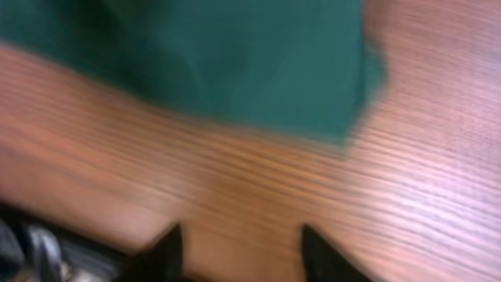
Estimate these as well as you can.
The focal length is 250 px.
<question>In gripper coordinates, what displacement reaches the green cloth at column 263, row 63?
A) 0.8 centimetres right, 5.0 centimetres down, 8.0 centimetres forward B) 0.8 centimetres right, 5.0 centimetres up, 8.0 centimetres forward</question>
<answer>B</answer>
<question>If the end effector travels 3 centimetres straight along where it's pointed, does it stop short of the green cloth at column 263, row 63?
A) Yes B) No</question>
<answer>A</answer>
